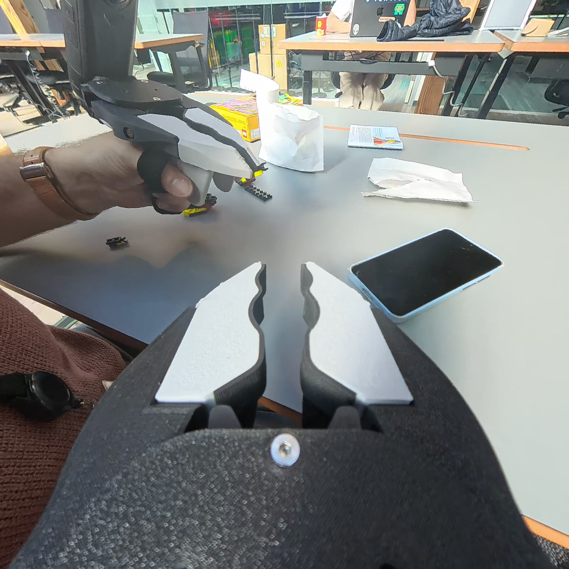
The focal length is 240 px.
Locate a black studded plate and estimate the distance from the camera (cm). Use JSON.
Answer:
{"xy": [258, 193], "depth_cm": 35.9}

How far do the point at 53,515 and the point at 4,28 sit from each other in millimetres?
5730

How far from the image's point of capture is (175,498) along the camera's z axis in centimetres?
4.3

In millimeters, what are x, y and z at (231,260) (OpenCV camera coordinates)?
(-61, -27, 272)

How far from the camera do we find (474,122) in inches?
21.79

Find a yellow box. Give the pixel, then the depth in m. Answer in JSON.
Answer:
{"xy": [240, 118], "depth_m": 0.480}

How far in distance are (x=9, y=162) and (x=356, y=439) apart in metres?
0.36

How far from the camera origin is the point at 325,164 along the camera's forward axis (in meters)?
0.43

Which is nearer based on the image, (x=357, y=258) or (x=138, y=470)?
(x=138, y=470)

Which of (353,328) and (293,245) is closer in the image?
(353,328)

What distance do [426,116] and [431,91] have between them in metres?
2.00

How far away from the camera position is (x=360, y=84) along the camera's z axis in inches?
71.43

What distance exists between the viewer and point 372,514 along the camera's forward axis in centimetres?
4.1

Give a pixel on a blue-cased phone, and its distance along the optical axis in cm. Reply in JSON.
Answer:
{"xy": [425, 271], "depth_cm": 24.1}

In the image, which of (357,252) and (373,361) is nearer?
(373,361)

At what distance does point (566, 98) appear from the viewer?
5.849 ft

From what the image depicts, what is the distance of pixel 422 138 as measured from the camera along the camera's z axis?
1.631 ft

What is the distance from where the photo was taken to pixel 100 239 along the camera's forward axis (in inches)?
11.83

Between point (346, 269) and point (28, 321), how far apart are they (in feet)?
0.88

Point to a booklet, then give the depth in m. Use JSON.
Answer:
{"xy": [374, 137], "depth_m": 0.498}

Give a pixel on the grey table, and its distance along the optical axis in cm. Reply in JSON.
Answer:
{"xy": [308, 221], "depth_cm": 31.6}

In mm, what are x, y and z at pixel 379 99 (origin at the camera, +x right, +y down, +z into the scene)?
(730, -1423, 1836)

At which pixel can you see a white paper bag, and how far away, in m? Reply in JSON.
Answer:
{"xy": [292, 138], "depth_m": 0.373}
